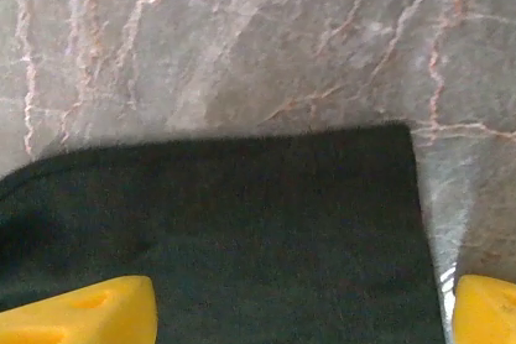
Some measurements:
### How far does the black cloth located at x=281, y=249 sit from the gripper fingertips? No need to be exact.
about 1cm

